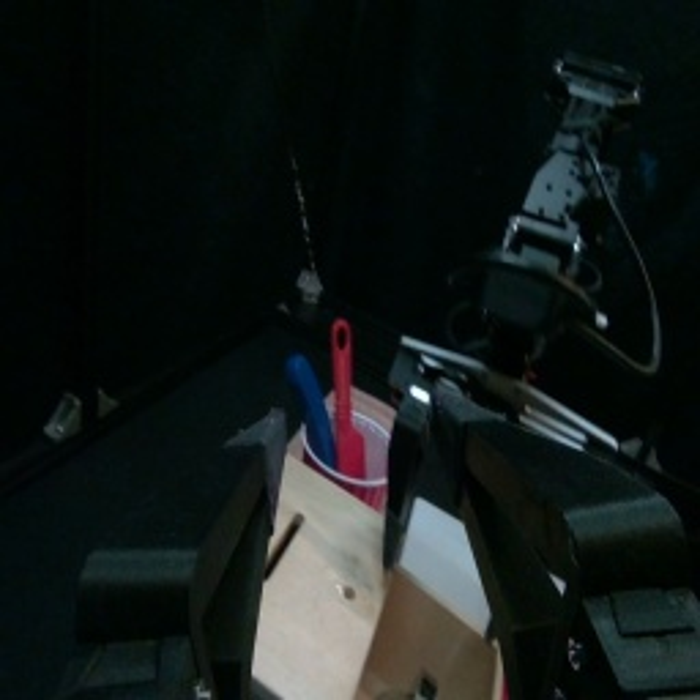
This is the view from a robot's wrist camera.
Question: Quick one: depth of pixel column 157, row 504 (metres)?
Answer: Around 0.088 m.

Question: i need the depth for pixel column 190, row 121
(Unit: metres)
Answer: Looks like 0.512 m.

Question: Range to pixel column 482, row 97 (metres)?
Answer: It's about 0.776 m away.

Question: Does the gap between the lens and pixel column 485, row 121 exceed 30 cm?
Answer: Yes.

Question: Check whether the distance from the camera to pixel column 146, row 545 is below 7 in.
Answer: Yes.

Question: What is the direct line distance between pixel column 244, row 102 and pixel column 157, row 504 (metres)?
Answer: Approximately 0.588 m.

